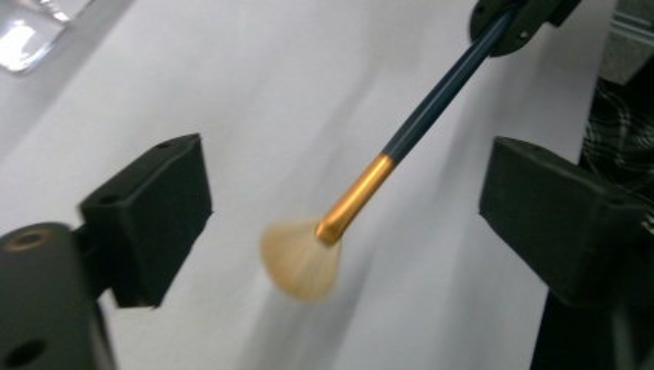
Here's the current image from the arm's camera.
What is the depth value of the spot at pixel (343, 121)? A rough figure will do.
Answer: 19 cm
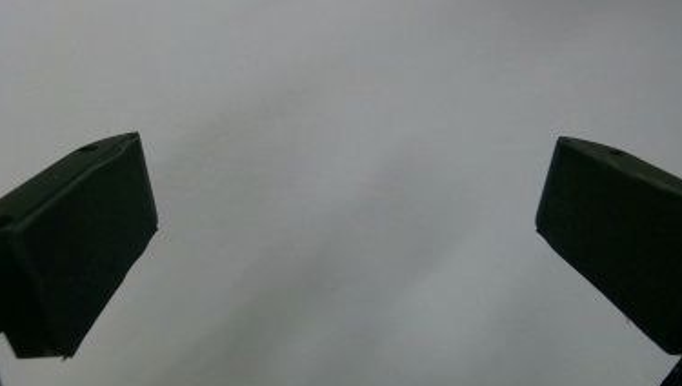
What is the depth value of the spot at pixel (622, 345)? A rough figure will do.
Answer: 15 cm
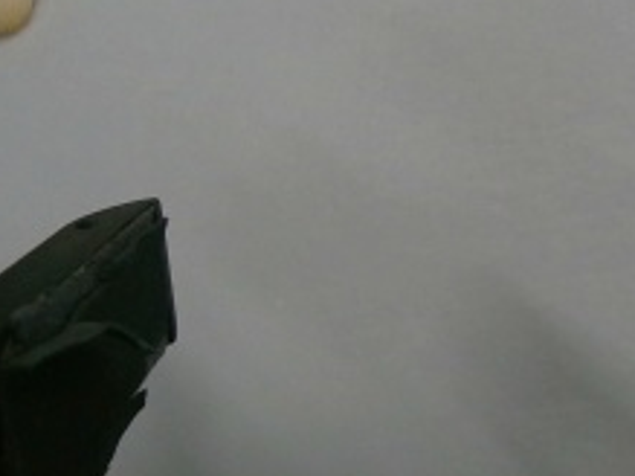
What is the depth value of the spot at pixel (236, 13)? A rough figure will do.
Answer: 19 cm
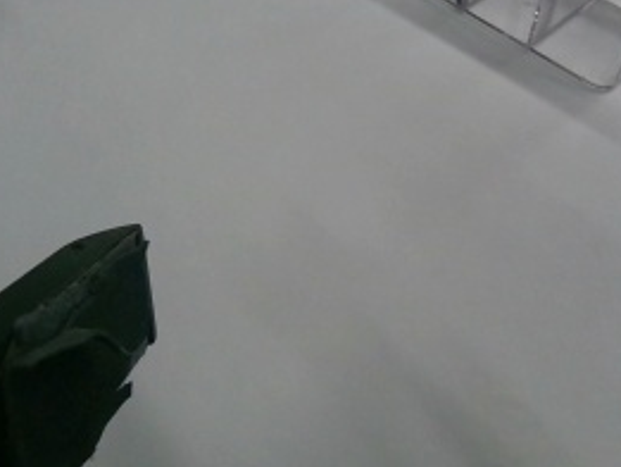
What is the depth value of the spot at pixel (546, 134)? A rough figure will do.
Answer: 21 cm
